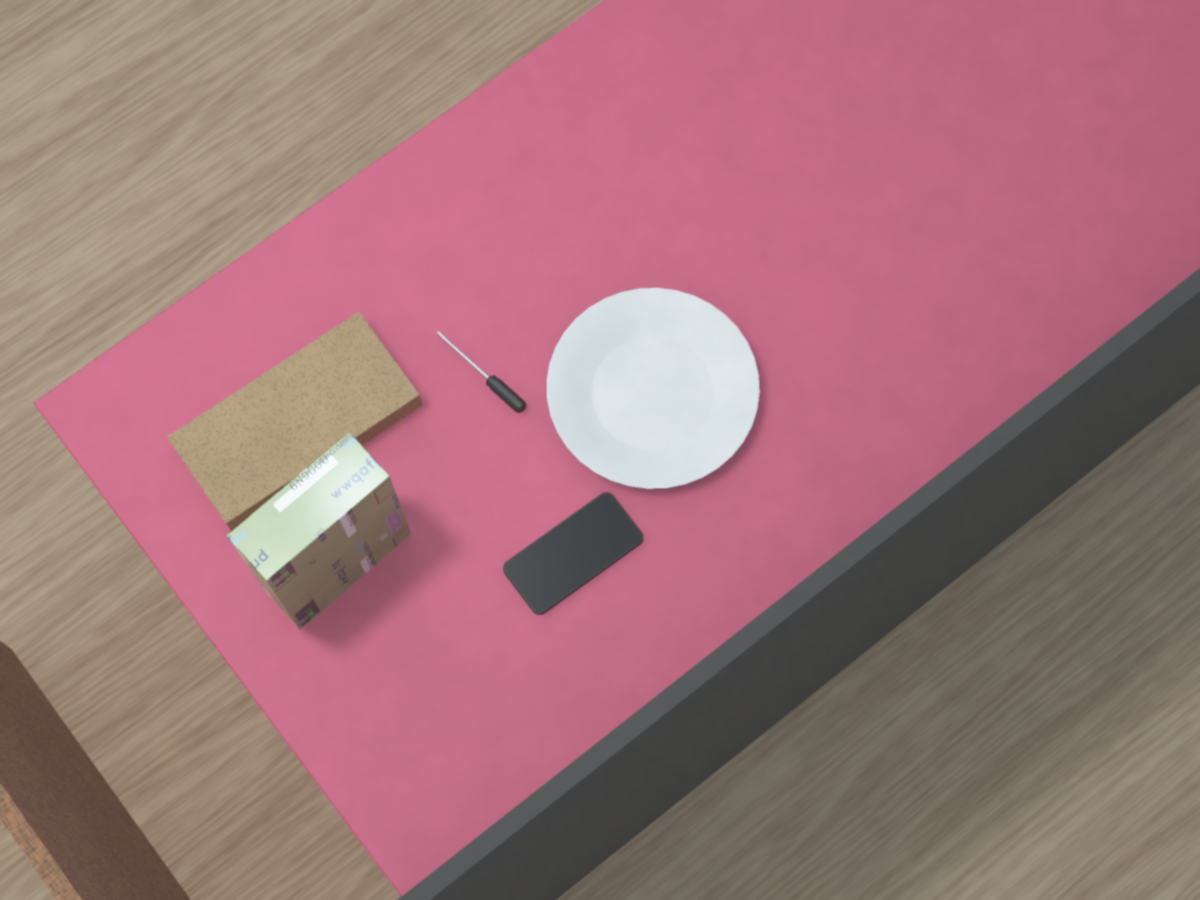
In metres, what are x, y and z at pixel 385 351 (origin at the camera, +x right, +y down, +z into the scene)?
(-0.242, -0.111, 2.319)

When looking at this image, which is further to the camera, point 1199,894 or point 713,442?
point 1199,894

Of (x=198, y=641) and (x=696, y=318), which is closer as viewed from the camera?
(x=696, y=318)

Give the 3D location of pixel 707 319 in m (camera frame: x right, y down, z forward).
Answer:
(0.123, -0.149, 2.347)

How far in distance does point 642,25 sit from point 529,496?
0.61m

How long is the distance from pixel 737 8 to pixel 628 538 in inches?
26.81

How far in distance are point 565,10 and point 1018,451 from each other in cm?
129.6

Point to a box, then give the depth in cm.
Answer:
(294, 418), 229.6 cm

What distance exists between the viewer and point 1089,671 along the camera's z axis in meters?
2.90

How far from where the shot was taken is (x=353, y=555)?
219.4 centimetres

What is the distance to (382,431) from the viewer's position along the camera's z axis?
2.33m

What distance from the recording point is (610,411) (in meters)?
2.33

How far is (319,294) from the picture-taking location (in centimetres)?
238.1

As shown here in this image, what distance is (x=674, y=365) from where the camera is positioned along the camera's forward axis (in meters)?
2.35

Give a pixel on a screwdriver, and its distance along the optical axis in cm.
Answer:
[494, 383], 232.9 cm

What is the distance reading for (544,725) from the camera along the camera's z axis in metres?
2.22

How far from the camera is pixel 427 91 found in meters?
3.19

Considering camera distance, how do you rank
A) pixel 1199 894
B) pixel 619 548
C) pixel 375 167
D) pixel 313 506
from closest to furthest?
pixel 313 506 → pixel 619 548 → pixel 375 167 → pixel 1199 894

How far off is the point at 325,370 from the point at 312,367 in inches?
0.60
